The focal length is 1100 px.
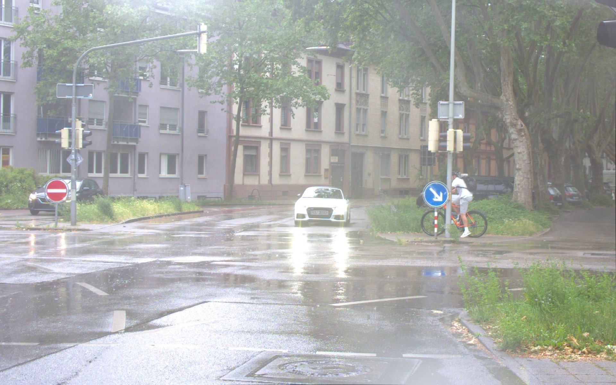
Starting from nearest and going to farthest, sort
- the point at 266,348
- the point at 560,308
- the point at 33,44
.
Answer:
the point at 266,348, the point at 560,308, the point at 33,44

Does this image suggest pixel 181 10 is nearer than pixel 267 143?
Yes

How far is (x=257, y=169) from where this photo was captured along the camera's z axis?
75.4 m

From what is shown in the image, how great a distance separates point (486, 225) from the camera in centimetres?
3037

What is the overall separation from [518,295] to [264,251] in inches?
406

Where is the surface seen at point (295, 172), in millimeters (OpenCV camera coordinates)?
(-779, -1189, 79322)

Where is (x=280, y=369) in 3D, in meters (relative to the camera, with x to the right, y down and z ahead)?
(-0.19, 1.38, 8.44)

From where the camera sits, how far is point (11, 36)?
184 feet

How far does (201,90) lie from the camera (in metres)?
69.8

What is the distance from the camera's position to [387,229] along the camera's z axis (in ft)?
107

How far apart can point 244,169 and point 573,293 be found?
188 feet

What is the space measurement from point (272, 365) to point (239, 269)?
822 centimetres

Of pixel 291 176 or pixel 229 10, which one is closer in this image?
pixel 229 10

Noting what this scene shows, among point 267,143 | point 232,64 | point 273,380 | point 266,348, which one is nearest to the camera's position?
point 273,380

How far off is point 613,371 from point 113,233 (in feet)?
74.0

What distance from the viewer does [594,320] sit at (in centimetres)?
989

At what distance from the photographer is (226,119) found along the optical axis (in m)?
72.0

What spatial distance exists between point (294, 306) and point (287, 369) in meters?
3.78

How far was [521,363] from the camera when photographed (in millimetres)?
8964

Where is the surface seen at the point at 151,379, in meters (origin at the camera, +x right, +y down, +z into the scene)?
(-1.11, 1.37, 7.92)

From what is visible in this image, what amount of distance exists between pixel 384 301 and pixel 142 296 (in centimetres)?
692

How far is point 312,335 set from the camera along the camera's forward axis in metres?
10.2

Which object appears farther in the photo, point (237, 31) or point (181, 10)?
point (237, 31)
